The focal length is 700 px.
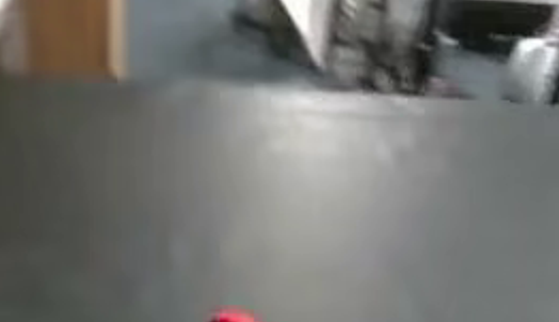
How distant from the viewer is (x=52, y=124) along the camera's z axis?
0.422 m

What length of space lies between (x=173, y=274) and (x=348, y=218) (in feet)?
0.342

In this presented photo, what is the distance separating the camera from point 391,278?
0.320 metres

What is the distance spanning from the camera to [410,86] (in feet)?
7.610

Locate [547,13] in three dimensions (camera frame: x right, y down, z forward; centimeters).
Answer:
(140.2, -77.0, 384.1)

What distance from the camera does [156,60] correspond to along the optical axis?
307.5 centimetres

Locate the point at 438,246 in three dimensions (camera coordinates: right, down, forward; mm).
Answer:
(77, 42, 350)

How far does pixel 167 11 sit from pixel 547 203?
11.823ft

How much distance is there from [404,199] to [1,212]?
0.212 m

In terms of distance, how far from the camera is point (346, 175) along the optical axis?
0.406 metres

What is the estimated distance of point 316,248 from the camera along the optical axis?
1.095 feet

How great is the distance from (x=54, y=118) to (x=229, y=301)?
20.6 centimetres

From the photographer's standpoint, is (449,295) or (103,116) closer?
(449,295)

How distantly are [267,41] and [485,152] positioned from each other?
3.109m

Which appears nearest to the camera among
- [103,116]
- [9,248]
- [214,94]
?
[9,248]

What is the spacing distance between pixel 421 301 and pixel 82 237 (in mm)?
154

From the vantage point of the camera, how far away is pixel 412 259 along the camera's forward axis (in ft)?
1.106

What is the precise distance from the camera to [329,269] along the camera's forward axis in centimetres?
31.8

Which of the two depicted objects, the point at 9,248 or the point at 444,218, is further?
the point at 444,218

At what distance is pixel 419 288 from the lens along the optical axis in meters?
0.316

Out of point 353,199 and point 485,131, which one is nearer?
point 353,199

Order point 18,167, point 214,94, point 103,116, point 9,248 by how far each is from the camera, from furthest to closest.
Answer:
point 214,94
point 103,116
point 18,167
point 9,248

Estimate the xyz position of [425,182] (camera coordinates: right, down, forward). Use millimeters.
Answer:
(84, 13, 413)
